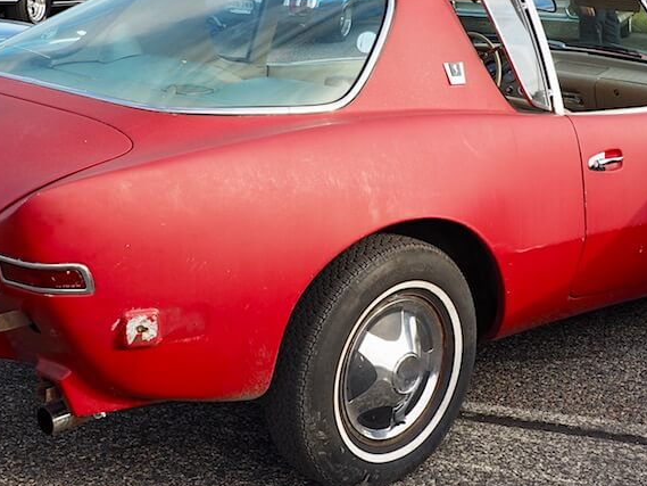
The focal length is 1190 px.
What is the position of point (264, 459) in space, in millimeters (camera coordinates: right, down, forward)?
(-167, 611, 3403)

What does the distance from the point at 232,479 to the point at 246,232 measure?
2.67 ft

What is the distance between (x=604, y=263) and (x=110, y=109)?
167 centimetres

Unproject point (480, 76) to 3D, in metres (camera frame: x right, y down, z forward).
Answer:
(0.47, -0.49, 3.50)

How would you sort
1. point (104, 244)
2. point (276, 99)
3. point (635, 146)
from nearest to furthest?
1. point (104, 244)
2. point (276, 99)
3. point (635, 146)

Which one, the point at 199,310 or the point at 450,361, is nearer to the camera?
the point at 199,310

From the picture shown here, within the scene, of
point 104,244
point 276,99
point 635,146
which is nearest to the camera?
point 104,244

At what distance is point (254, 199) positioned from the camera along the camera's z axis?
2828mm

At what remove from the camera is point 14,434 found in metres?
3.53

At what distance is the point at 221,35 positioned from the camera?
3.41 meters

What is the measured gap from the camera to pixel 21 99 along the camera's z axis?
3.24 m

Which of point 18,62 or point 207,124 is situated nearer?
point 207,124

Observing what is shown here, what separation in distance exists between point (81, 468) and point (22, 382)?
67 cm

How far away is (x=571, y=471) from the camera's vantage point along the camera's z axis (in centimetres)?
337

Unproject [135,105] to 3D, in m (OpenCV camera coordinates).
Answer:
(-0.49, -0.36, 3.11)

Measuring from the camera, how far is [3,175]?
9.14 feet

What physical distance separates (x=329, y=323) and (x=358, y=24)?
0.93 metres

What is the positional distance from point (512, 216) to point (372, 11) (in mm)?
717

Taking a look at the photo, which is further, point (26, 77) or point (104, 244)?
point (26, 77)

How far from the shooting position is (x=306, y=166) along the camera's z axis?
293cm

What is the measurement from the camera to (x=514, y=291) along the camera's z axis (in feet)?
11.5

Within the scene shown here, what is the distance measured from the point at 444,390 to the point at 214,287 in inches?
34.5

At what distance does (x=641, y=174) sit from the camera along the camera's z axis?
385cm
